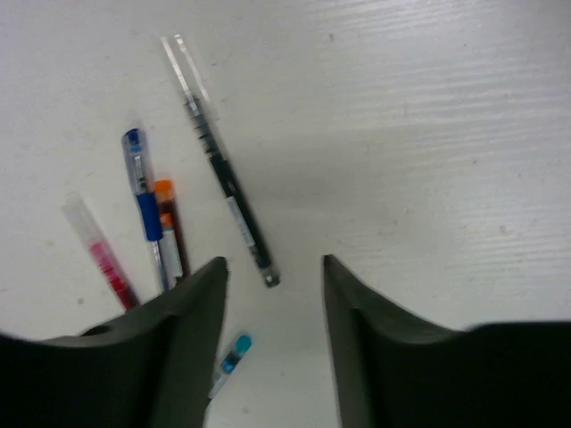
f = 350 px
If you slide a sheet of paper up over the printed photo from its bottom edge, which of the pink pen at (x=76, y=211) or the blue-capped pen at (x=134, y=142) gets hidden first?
the pink pen
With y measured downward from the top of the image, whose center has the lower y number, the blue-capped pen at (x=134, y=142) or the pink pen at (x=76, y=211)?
the blue-capped pen
